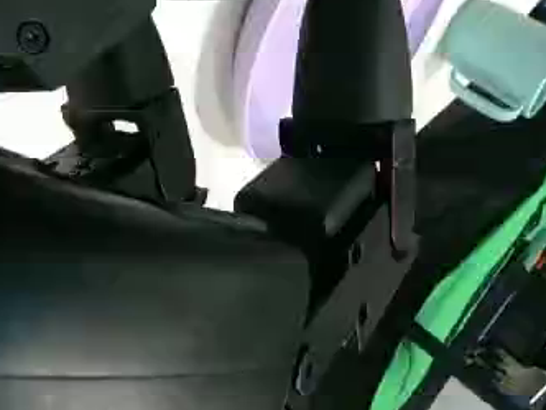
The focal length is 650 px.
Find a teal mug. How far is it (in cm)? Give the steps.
Position in the image: (504, 56)
Opposite edges: (477, 111), (522, 14)
Size in the image = √((522 − 477)² + (111 − 14)²) = 107 px
Physical size ≈ 9.2 cm
Distance from the camera = focal length × physical size / size in the image = 650 × 9.2 / 107 = 55.9 cm
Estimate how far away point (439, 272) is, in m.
0.952
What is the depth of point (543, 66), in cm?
52.7
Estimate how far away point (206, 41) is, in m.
0.288
